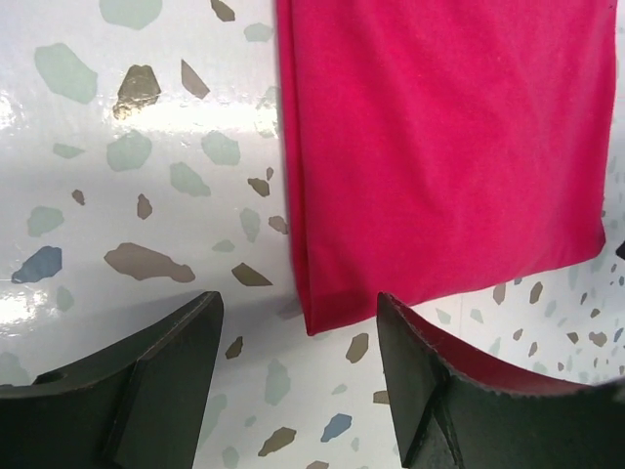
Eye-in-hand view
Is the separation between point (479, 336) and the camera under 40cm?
Yes
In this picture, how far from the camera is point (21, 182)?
Its depth is about 11.7cm.
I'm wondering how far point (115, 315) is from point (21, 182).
Roughly 5.2cm in a straight line.
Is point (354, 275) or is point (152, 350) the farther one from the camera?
I think point (354, 275).
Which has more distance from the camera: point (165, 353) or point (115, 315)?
Point (115, 315) is the farther one.
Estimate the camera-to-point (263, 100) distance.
The camera is 14.9cm from point (263, 100).
